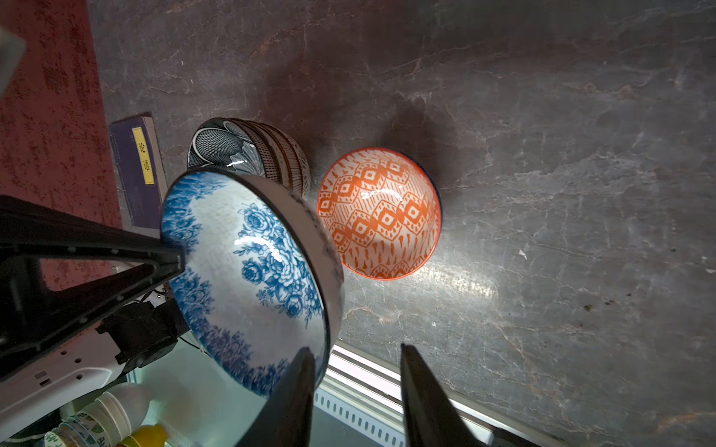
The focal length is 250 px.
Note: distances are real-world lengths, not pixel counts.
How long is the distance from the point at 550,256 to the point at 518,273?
0.104 ft

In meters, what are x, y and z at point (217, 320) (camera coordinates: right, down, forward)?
(-0.090, 0.062, 0.166)

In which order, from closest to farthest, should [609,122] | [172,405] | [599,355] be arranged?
[609,122], [599,355], [172,405]

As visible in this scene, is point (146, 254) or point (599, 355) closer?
point (146, 254)

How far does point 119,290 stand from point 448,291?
0.938 feet

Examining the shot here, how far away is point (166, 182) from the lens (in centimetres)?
45.2

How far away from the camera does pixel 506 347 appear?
10.97 inches

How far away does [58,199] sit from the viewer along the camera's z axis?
0.494 meters

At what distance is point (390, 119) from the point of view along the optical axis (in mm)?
275

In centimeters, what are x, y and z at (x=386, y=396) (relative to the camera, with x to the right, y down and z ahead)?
(4.7, 23.5, 35.7)

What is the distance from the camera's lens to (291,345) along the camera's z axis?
15.3cm

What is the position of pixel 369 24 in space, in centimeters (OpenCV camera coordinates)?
(1.7, -19.0, 26.1)

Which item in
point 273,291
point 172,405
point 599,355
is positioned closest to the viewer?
point 273,291

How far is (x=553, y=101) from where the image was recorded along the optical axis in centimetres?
21.7

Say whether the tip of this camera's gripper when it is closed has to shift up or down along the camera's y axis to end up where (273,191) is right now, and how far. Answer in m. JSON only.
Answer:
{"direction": "up", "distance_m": 0.062}

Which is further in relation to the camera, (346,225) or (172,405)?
(172,405)

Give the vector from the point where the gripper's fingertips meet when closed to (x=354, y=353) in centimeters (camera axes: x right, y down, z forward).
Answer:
(0.2, 13.1, 27.1)

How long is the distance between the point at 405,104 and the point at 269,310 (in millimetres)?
226

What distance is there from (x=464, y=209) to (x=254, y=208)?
0.685 ft

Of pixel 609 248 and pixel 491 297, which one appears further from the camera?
pixel 491 297

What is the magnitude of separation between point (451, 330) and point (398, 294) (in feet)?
0.236

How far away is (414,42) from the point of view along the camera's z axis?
9.82 inches

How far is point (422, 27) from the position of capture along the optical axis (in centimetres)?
24.3

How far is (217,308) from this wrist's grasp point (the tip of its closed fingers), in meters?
0.117

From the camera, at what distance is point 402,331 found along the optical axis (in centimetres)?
32.6

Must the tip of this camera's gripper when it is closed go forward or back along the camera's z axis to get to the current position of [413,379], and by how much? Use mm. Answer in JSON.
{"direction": "back", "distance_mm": 19}

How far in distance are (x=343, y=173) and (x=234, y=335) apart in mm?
156
